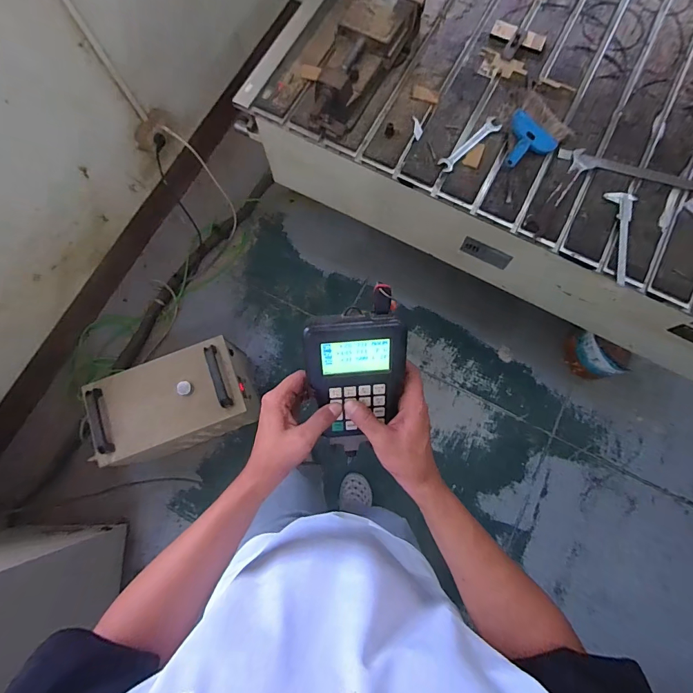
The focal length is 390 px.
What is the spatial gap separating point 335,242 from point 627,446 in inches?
55.53

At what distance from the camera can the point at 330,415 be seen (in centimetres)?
41.6

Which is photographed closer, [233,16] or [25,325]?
[25,325]

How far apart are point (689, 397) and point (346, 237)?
1441mm

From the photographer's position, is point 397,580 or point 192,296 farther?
point 192,296

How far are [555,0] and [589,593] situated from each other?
73.88 inches

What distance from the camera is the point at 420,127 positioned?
935mm

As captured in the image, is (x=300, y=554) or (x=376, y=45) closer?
(x=300, y=554)

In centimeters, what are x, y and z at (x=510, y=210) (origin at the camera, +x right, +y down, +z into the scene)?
(37.0, -30.8, 87.7)

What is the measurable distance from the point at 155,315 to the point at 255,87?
3.286 ft

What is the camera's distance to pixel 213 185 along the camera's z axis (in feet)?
5.451

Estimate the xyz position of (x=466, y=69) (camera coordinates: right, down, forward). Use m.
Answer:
(0.302, -0.695, 0.975)

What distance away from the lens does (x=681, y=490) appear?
1.448 metres

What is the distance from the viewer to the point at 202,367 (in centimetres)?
121.7

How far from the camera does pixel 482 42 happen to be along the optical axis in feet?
3.234

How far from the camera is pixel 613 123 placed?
3.045 ft

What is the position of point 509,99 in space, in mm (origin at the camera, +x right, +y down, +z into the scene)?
(395, -598, 940)

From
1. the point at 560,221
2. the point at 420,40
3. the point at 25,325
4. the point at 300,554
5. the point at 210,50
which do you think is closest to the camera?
the point at 300,554

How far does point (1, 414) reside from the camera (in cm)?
143.9

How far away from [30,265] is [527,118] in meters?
1.545

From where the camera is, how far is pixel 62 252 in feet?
4.423

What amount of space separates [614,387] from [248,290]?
1.494 m

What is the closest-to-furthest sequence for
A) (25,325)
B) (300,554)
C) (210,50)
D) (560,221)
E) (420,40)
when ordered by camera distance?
1. (300,554)
2. (560,221)
3. (420,40)
4. (25,325)
5. (210,50)
